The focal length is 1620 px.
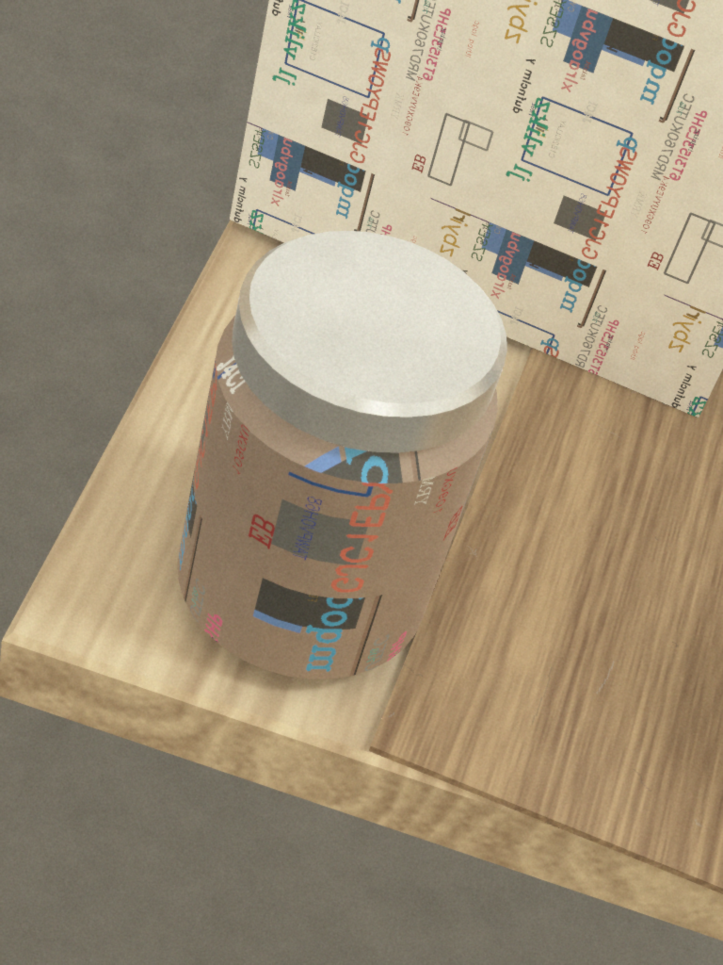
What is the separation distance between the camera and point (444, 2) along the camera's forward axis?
0.453m

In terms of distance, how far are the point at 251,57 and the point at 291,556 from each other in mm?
1931

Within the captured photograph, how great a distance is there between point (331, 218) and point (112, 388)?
1.226 metres

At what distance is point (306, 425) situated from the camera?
34.7cm

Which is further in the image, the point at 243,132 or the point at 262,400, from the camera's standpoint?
the point at 243,132

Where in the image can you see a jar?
[337, 451]

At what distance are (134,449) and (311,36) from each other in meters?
0.133

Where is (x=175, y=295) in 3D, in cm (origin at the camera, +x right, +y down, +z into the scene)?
(-21.1, -21.3, 183.7)

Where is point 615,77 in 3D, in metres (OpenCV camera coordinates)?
(0.070, -0.112, 0.448)

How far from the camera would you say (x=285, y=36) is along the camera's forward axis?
1.572ft

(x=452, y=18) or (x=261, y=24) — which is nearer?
(x=452, y=18)

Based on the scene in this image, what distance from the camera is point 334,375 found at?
34.4 centimetres

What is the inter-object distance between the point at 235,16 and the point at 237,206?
6.013 ft

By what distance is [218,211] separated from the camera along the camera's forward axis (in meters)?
1.958

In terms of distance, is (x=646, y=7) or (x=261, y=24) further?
(x=261, y=24)

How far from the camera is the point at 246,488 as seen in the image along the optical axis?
0.367 metres

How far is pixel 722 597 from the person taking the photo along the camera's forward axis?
0.461 metres

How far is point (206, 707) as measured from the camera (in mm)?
404
